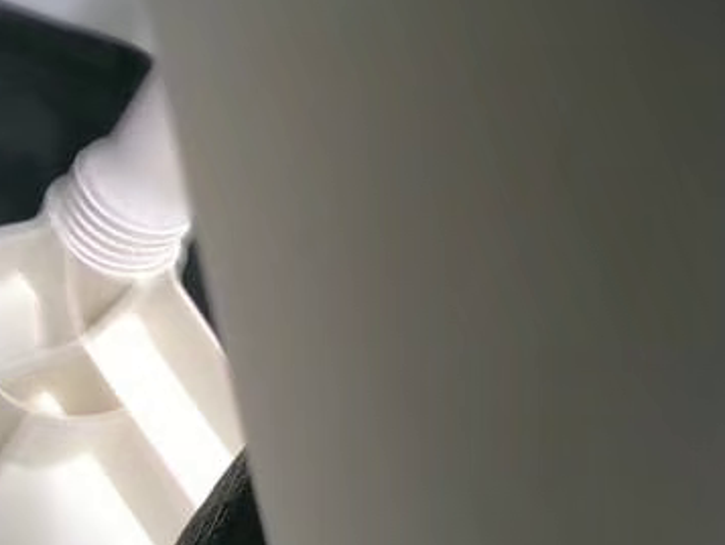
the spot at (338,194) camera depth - 50 mm
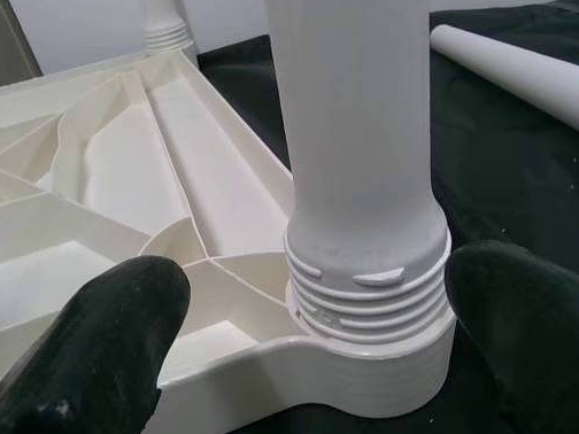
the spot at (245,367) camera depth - 132 mm
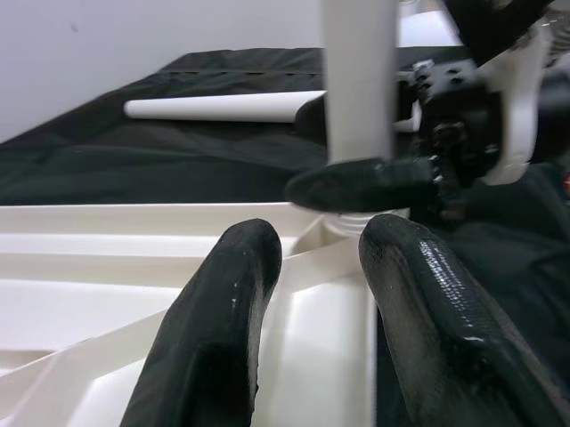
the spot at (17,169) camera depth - 370 mm
